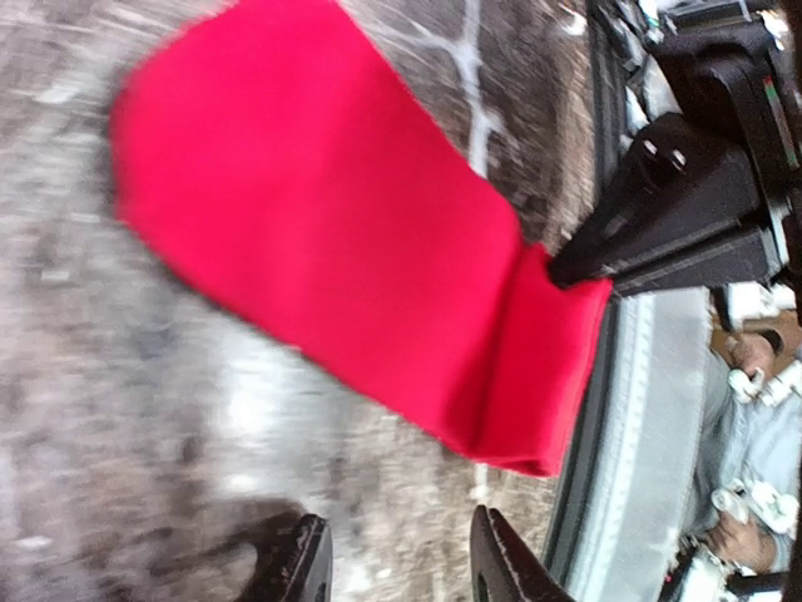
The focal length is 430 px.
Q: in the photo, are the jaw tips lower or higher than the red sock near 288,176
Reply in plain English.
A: In the photo, the jaw tips appear lower than the red sock near 288,176.
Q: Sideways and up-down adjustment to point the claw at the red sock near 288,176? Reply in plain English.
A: You'd go 24 mm to the left and 73 mm up.
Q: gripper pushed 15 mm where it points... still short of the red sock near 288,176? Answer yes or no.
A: yes
